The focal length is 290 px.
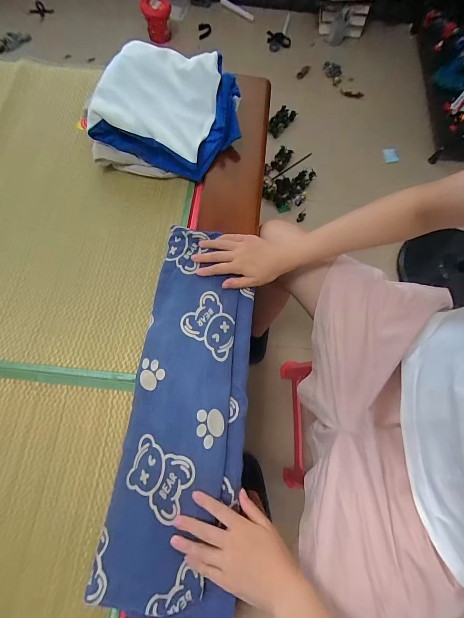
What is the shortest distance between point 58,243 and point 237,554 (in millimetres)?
583

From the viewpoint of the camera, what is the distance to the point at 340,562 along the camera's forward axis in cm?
35.4

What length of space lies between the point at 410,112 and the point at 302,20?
2.159 ft

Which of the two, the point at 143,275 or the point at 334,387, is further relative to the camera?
the point at 143,275

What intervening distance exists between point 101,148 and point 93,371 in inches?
17.21

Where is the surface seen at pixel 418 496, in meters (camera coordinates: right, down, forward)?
(0.225, 0.226, 0.351)

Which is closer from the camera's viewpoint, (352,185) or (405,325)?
(405,325)

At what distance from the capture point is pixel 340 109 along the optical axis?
51.04 inches

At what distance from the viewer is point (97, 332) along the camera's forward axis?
52.2 cm

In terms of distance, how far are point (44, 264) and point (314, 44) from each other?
1621 mm

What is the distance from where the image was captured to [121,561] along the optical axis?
38.8cm

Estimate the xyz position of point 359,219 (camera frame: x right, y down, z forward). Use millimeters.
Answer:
(179, -126, 409)

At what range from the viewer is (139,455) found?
425mm

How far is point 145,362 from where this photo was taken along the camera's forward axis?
1.523 ft

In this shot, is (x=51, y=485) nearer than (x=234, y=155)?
Yes

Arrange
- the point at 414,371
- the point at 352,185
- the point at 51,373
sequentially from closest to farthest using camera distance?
the point at 414,371
the point at 51,373
the point at 352,185

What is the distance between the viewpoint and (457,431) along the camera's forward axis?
324mm

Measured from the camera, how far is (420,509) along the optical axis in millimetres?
346

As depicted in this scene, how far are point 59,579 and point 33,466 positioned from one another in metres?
0.154

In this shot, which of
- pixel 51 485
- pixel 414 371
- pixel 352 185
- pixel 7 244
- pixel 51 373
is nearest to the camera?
pixel 414 371

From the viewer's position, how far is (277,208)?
3.661 feet

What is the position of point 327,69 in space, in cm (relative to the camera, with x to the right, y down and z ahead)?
(42.9, -107.7, 130.5)

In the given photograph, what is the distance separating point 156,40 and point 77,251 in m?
1.344
